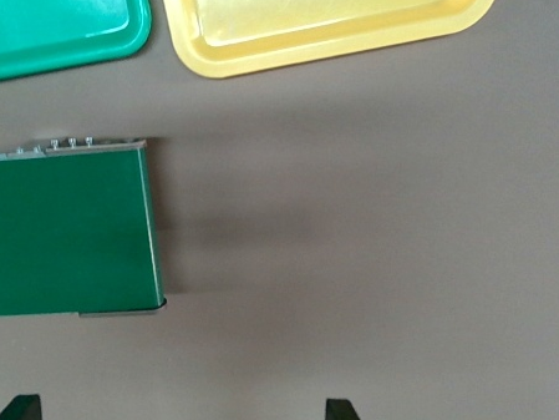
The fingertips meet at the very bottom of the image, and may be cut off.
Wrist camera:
Operator: Is the yellow tray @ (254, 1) higher or lower than the gripper's aim point in the wrist camera, and by what distance? Answer in cm. Format: JSON Positive means down.
Robot: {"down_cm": -22.9}
Operator: How far is it, along the gripper's heading, from the fingertips to the yellow tray? Answer in cm. Format: JSON
Robot: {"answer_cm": 27.3}
Operator: How big is the sideways gap from the hand to the yellow tray, and which way? Answer in cm. Format: JSON Use signs: + is right.
Robot: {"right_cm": 4.3}
